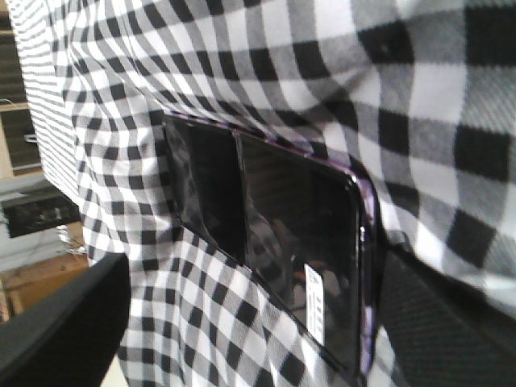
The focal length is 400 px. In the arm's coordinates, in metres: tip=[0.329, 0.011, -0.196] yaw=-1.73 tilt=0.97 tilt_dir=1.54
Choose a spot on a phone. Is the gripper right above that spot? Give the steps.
Phone: pixel (290, 241)
Spot straight below the gripper: (326, 251)
Offset right in the picture ≈ -0.022 m
Offset up in the picture ≈ -0.011 m, after correcting for the viewing angle (in raw pixels, the point is above the landing spot)
Picture right, in the arm's axes = (cos(yaw), sin(yaw)) = (cos(-1.73), sin(-1.73)) = (-0.159, -0.987)
Picture up, in the arm's axes = (-sin(yaw), cos(yaw)) = (0.987, -0.159)
Move = offset right * picture right + offset up * picture up = -0.022 * (-0.159, -0.987) + (-0.011) * (0.987, -0.159) = (-0.007, 0.023) m
Target = tip + move = (0.329, 0.011) + (-0.007, 0.023) = (0.322, 0.034) m
Length of the move = sqrt((-0.007)^2 + 0.023^2) = 0.024 m
Lined up (within 0.02 m)? 0.024 >= 0.02, so no
